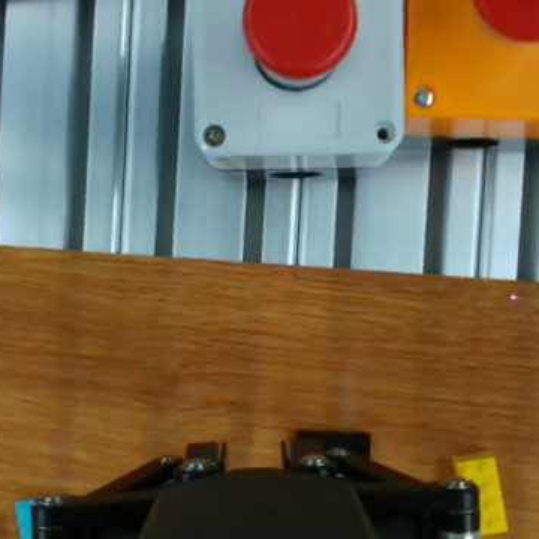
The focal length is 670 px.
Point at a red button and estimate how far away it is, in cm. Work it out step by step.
Location: (300, 30)
Opposite edges: (247, 39), (354, 39)
Span in the image = 354 − 247 = 107 px
Actual span ≈ 3.2 cm
Distance from the camera = focal length × actual span / span in the image = 670 × 3.2 / 107 = 20.0 cm
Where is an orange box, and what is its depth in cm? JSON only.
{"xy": [515, 90], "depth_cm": 23.3}
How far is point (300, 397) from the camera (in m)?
0.299
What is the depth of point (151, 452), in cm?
30.2
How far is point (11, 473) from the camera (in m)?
0.304
